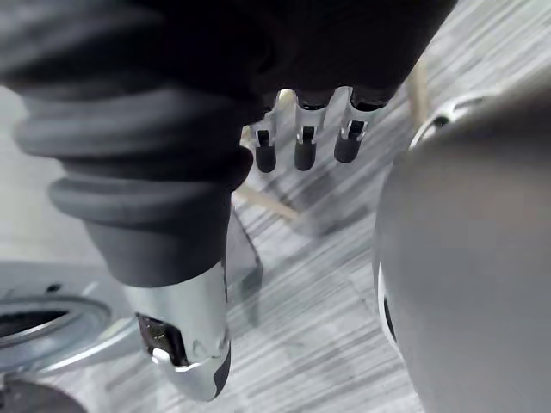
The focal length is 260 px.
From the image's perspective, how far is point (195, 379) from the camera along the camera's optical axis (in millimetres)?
68

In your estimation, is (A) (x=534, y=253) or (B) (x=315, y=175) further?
(B) (x=315, y=175)

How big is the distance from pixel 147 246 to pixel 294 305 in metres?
0.643

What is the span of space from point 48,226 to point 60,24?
36.9 centimetres

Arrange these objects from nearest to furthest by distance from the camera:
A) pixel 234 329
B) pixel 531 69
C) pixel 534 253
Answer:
pixel 534 253
pixel 531 69
pixel 234 329

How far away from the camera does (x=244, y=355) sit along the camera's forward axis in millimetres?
702

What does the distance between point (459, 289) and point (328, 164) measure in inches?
24.30

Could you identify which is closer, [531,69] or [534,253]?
[534,253]

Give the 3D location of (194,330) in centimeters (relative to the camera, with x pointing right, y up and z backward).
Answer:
(-1.8, -2.7, -6.2)

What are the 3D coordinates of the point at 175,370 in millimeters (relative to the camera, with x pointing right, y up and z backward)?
(-26, -42, -72)

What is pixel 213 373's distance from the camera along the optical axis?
0.071 meters

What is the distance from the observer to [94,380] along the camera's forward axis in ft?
3.248

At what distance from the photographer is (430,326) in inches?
3.18

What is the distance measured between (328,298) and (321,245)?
0.408 ft

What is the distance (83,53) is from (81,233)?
1.235ft

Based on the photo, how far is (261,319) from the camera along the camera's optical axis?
0.693 metres

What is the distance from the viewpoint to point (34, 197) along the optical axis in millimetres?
320

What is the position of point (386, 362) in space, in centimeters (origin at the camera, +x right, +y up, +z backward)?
(24.4, -30.0, -53.8)

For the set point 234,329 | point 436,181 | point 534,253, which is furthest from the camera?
point 234,329

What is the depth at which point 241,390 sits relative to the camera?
2.273 ft

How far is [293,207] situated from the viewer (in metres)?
0.693

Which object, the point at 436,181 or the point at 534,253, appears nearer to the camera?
the point at 534,253

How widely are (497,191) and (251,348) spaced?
0.727 metres
